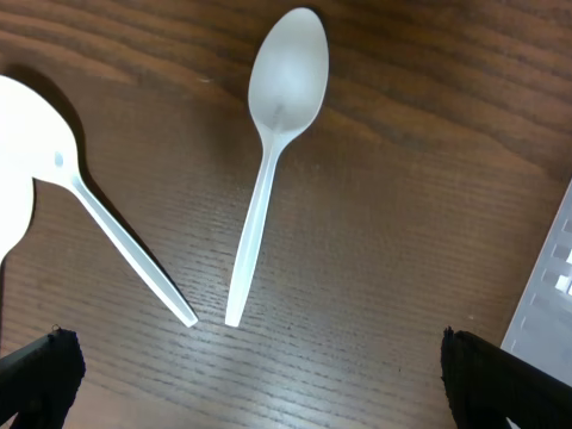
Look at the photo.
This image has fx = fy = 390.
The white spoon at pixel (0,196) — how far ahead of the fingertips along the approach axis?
approx. 5.0 inches
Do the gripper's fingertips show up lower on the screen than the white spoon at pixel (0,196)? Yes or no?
yes
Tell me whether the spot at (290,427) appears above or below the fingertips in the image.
below
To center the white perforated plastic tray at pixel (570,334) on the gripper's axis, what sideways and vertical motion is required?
right: 5.7 inches; down: 2.1 inches
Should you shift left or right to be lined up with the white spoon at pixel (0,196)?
left
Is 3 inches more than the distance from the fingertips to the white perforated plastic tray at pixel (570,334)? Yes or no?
no
